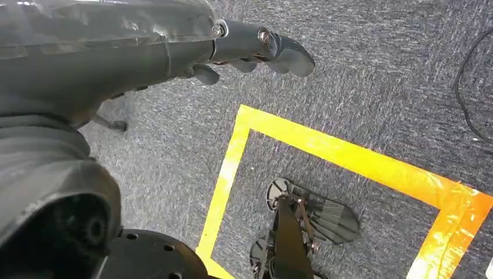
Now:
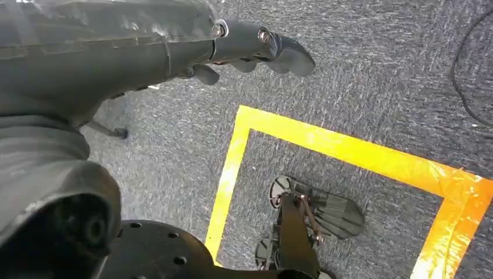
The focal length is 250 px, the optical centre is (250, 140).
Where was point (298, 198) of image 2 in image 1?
[295, 202]
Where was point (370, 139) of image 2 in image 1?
[369, 147]
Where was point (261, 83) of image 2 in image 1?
[263, 84]
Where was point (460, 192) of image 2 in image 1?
[457, 204]
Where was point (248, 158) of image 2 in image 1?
[247, 159]
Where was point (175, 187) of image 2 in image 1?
[173, 183]
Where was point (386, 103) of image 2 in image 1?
[388, 111]
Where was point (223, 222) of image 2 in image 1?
[219, 220]
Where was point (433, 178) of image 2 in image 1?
[431, 189]
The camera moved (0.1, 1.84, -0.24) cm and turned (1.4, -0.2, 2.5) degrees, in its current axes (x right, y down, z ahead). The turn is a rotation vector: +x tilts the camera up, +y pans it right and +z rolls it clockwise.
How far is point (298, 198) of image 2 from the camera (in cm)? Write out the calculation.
Same point in image 1: (295, 202)
Lens distortion: small
Without the rotation = (295, 202) rotated by (-1.4, 0.2, -2.5) degrees = (299, 207)
Parallax in y = 207 - 198 = 9 px, too small to triangulate
Depth ≈ 57.6 cm
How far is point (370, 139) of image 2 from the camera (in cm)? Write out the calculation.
Same point in image 1: (369, 147)
Lens distortion: small
Without the rotation = (369, 147) rotated by (-1.4, 0.2, -2.5) degrees = (370, 148)
Parallax in y = 148 - 139 = 9 px, too small to triangulate
Depth ≈ 53.4 cm
